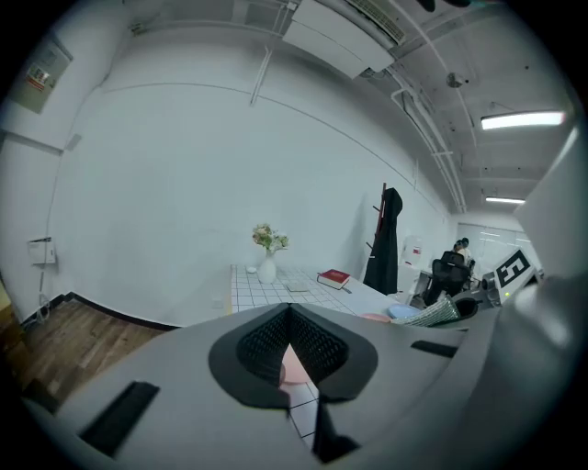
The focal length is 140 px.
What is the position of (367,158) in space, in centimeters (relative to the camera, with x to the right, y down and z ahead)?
(86.0, -86.4, 131.0)

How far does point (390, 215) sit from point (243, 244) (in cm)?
130.6

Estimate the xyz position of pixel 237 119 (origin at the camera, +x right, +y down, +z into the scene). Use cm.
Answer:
(-38.7, -86.4, 81.6)

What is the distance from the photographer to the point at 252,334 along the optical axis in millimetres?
61

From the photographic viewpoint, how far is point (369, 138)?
129.4 centimetres

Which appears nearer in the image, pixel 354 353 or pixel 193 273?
pixel 354 353

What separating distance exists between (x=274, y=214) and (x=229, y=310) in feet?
2.408

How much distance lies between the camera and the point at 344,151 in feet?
3.889

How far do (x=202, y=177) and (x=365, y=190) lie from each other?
150.3 cm

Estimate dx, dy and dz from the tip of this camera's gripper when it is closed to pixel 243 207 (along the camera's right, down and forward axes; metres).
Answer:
(-0.332, -0.251, 0.835)

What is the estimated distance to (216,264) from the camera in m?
0.926

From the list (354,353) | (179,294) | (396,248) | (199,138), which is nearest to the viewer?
(354,353)

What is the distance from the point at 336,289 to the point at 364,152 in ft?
4.712

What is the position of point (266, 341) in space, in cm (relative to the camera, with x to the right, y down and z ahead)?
(-1.4, 6.4, 7.1)

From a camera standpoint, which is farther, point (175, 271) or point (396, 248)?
point (396, 248)

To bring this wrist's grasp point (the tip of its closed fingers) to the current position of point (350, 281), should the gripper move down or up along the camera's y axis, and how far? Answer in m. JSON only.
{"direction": "down", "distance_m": 0.312}

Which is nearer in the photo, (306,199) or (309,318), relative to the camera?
(309,318)

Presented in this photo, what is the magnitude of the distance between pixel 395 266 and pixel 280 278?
1.113 meters

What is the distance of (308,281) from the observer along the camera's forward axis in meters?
0.895

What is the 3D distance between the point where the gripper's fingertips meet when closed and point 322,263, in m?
1.205

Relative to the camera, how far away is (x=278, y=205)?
103.5 centimetres

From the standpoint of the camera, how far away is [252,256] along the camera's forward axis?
101.4 cm

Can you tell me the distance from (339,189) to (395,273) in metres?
0.980

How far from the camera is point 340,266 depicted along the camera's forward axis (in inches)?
52.90

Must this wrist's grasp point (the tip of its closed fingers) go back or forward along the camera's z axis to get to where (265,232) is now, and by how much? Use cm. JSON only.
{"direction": "forward", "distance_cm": 58.8}

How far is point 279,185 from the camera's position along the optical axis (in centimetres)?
101.5

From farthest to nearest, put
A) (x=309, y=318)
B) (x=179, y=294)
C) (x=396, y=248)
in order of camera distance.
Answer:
(x=396, y=248) → (x=179, y=294) → (x=309, y=318)
